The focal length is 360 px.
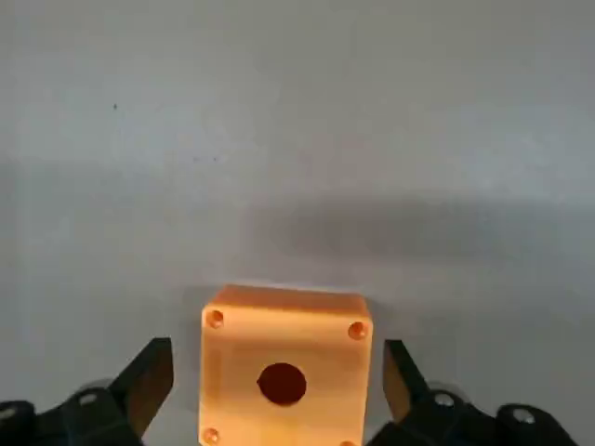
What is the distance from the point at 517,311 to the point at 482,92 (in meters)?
0.113

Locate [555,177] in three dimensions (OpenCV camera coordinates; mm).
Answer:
(128, -25, 178)

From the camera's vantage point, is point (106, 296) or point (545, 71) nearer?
point (545, 71)

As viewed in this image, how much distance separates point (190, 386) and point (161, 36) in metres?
0.183

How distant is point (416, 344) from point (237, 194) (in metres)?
0.123

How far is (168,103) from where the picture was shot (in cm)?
18.0

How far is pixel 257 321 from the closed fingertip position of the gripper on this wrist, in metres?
0.015

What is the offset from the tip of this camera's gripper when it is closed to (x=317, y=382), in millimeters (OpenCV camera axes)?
(16, 18, 5)

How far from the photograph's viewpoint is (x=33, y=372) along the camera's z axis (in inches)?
7.89

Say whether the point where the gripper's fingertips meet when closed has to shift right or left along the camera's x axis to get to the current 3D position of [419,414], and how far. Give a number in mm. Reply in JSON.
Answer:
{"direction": "right", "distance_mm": 38}

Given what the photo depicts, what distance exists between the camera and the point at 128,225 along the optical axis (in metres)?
0.188

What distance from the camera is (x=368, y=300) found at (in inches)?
7.45

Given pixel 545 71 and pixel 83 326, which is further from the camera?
pixel 83 326

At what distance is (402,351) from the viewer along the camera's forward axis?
12.5 cm

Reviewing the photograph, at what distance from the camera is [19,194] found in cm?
18.8

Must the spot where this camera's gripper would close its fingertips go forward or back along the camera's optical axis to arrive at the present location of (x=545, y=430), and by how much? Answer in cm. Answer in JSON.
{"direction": "back", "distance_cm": 7.2}

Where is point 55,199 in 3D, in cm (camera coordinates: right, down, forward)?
(-12.8, -1.5, 18.8)

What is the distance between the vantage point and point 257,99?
178 mm

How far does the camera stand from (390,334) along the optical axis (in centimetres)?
19.1

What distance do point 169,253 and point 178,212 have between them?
2.2cm

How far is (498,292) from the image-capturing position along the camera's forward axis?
0.186 m

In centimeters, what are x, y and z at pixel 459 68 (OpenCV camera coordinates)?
(7.8, -7.8, 17.3)

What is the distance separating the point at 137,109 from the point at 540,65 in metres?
0.199
